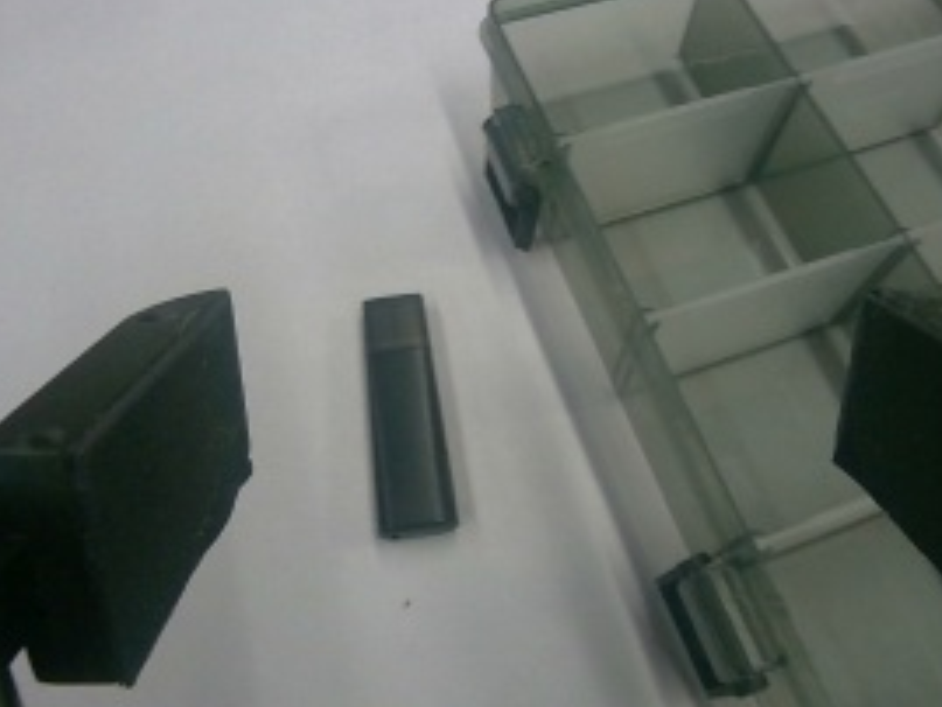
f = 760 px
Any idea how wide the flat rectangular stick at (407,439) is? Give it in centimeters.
1.7 centimeters
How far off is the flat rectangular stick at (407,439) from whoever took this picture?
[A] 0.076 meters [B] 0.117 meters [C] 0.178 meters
[C] 0.178 meters
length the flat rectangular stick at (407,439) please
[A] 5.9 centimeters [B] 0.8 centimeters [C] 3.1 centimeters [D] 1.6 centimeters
[A] 5.9 centimeters
